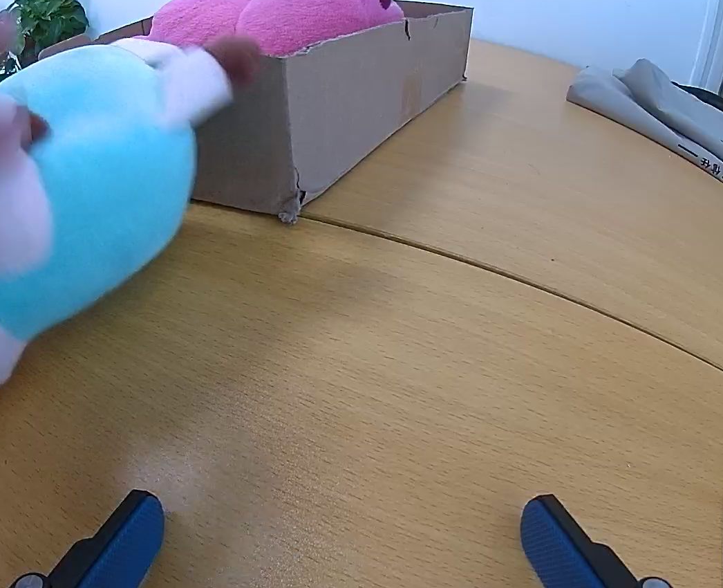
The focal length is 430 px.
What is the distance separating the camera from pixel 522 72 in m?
0.528

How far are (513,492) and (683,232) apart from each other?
252 millimetres

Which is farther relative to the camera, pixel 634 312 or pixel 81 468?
pixel 634 312

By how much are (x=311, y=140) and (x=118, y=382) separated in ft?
0.433

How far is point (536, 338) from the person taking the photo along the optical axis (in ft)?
0.515

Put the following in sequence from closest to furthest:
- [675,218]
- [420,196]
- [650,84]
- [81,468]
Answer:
[81,468] → [420,196] → [675,218] → [650,84]

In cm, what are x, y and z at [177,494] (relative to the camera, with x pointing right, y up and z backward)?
(-5.4, -5.7, -10.7)

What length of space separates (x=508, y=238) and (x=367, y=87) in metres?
0.112

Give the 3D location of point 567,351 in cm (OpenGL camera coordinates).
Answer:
(8.1, -2.0, -15.3)

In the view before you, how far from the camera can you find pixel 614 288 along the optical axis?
18.4 centimetres

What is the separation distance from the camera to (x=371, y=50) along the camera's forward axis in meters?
0.207

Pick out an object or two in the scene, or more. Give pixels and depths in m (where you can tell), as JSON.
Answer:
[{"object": "pink plush toy", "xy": [283, 13]}, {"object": "folded grey cloth", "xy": [677, 113]}, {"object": "shallow cardboard box", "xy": [345, 106], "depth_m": 0.206}]

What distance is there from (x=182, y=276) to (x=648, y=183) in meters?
0.349

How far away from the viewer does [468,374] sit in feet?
0.469

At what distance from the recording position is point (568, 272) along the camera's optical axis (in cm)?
18.9

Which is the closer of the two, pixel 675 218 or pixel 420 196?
pixel 420 196

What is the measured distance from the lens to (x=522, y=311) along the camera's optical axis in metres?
0.168

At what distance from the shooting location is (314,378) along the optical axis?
0.139m
